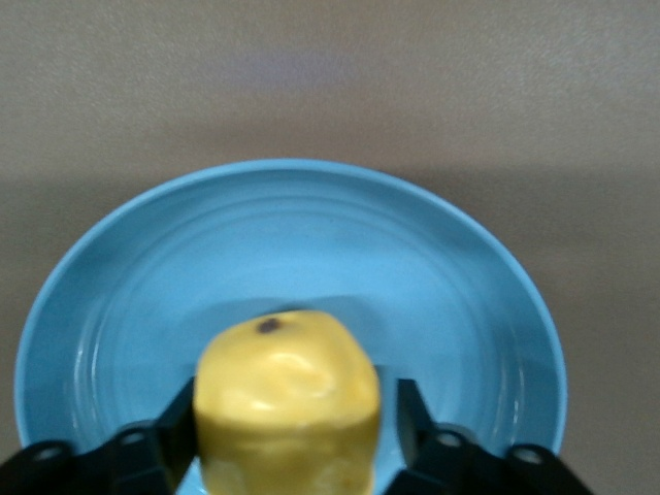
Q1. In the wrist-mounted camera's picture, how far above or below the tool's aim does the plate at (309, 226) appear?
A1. up 6.9 centimeters

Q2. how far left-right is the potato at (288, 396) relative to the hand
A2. left 0.3 centimeters

